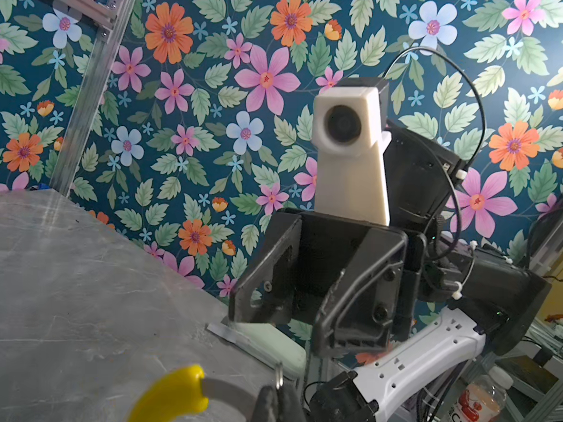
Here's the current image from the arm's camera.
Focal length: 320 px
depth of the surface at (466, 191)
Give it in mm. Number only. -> 652
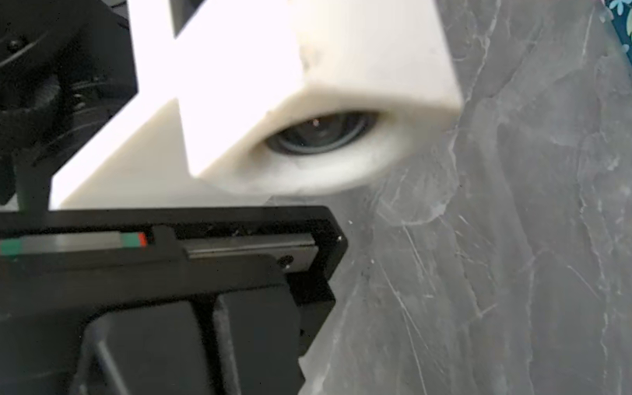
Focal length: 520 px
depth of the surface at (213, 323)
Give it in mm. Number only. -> 114
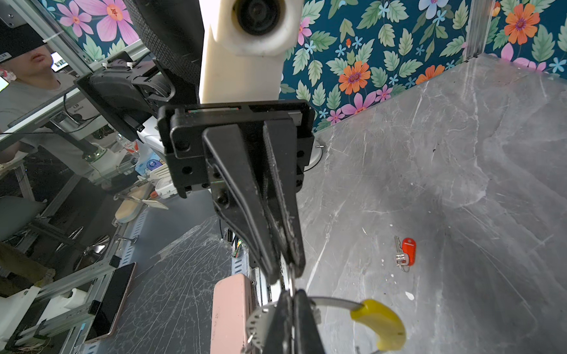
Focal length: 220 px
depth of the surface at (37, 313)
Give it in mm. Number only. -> 653
